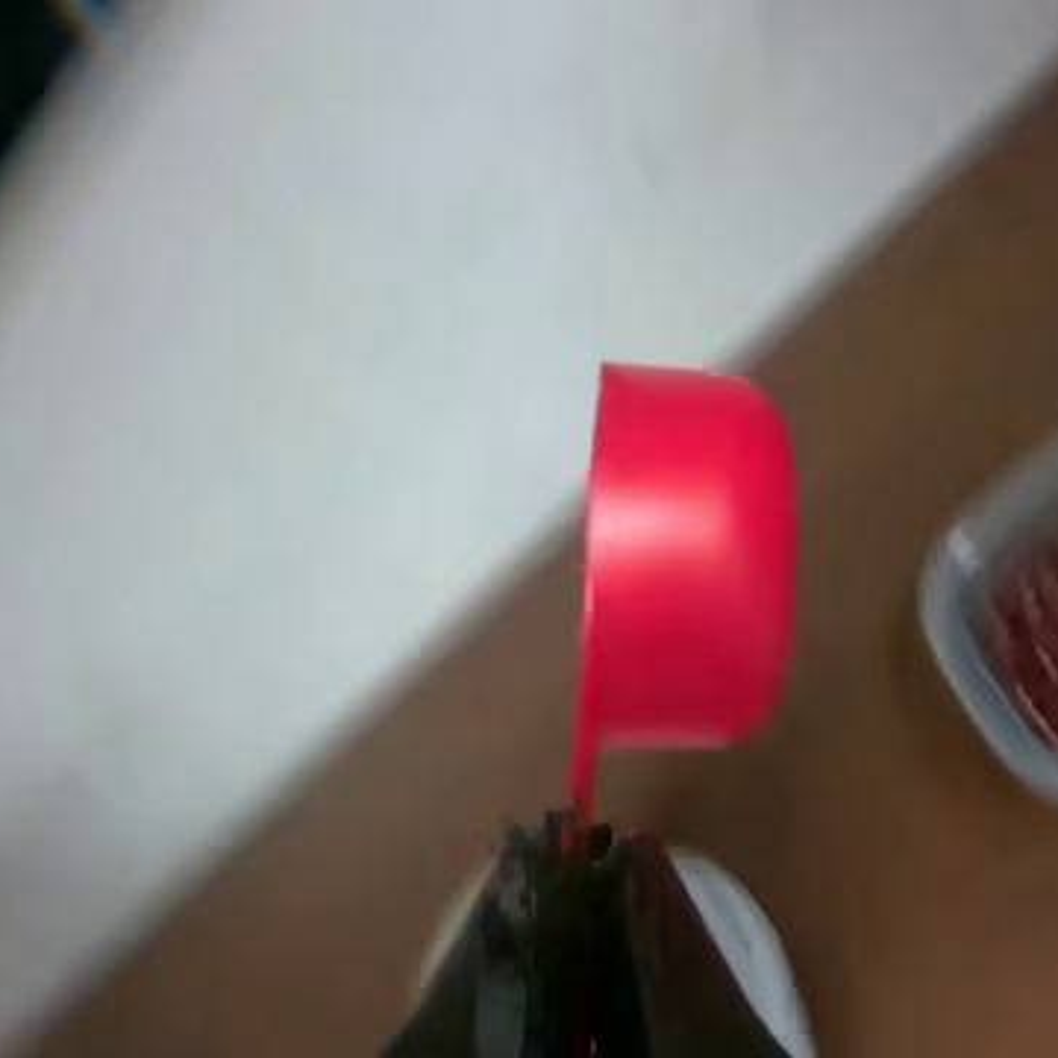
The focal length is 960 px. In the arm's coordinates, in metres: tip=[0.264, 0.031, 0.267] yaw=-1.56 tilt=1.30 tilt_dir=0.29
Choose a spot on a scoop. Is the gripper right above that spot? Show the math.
Scoop: pixel (680, 559)
Going straight down, the gripper lands: right of the picture
Error right in the picture ≈ 0.020 m, ignoring height (the point only appears left of the landing spot because of the viewpoint)
Error up in the picture ≈ 0.025 m
Picture right, in the arm's axes = (cos(yaw), sin(yaw)) = (cos(-1.56), sin(-1.56)) = (0.011, -1.000)
Picture up, in the arm's axes = (-sin(yaw), cos(yaw)) = (1.000, 0.011)
Move = error right · picture right + error up · picture up = 0.020 · (0.011, -1.000) + 0.025 · (1.000, 0.011) = (0.025, -0.020) m
Target = tip + move = (0.264, 0.031) + (0.025, -0.020) = (0.289, 0.011) m
Length of the move = √(0.025² + (-0.020)²) = 0.032 m
Lined up (within 0.02 m)? 0.032 ≥ 0.02, so no
